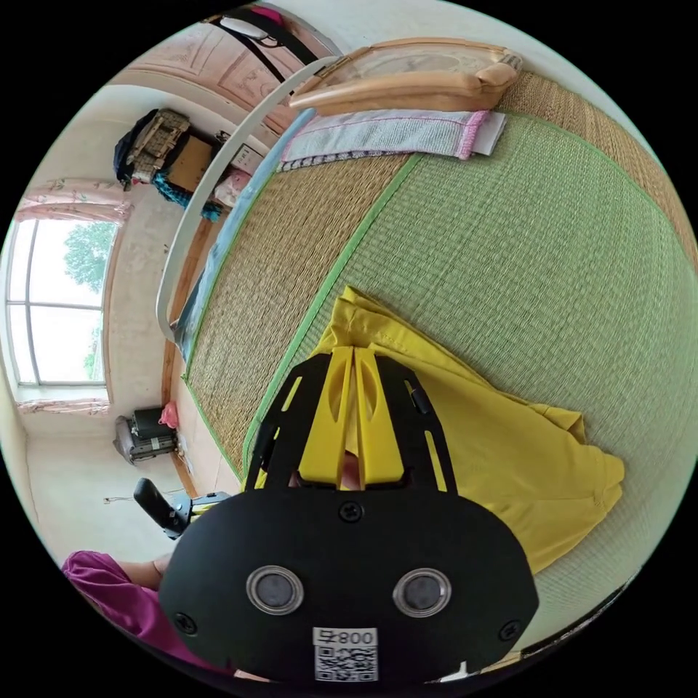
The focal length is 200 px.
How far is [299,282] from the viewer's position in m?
0.267

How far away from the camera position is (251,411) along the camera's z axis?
1.041 ft

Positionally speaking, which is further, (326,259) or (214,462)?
(214,462)

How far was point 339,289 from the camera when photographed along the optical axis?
0.231m

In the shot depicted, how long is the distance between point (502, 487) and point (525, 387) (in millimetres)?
88

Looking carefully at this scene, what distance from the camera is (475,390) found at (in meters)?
0.145

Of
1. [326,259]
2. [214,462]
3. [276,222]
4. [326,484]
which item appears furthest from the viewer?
[214,462]

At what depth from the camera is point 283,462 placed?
0.061 m

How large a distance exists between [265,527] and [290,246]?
327mm

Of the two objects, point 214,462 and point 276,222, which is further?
point 214,462

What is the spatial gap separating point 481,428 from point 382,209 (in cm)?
25.0

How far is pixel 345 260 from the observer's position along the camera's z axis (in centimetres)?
22.7

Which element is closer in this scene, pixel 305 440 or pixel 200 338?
pixel 305 440

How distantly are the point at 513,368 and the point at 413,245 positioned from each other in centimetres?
15.4

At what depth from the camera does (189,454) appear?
6.734ft

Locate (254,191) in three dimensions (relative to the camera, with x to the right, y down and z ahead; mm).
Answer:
(-217, -366, 337)

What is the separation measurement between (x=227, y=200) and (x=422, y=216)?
1816mm

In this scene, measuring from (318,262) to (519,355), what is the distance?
0.825 ft

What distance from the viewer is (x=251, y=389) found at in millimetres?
317

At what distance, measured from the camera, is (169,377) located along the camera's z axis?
2309 mm

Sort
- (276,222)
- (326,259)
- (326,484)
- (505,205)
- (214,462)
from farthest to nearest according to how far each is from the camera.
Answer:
(214,462)
(276,222)
(326,259)
(505,205)
(326,484)

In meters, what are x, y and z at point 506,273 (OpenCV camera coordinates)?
(0.142, -0.075, 0.145)

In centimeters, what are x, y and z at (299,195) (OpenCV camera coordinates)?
(-8.8, -26.9, 27.4)
